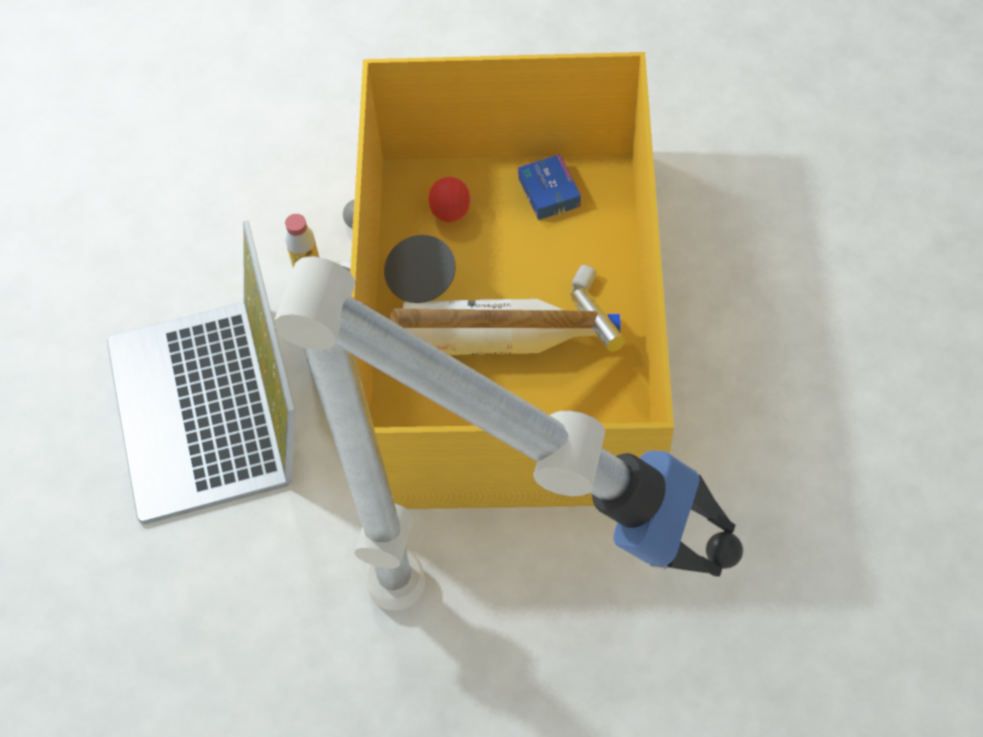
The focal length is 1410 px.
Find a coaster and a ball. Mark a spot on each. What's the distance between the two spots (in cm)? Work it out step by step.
Coaster: pixel (419, 269), depth ≈ 197.7 cm
Ball: pixel (724, 549), depth ≈ 148.3 cm
Difference in the image plane ≈ 47.7 cm
Depth difference = 197.7 − 148.3 = 49.4 cm
Distance = √(difference in the image plane² + depth difference²) = √(47.7² + 49.4²) = 68.7 cm
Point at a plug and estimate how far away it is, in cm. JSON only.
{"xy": [584, 278], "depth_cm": 203.0}
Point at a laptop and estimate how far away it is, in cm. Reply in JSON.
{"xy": [205, 404], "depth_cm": 196.3}
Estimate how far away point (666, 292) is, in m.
2.045
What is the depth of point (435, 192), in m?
2.072
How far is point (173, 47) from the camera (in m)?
2.321
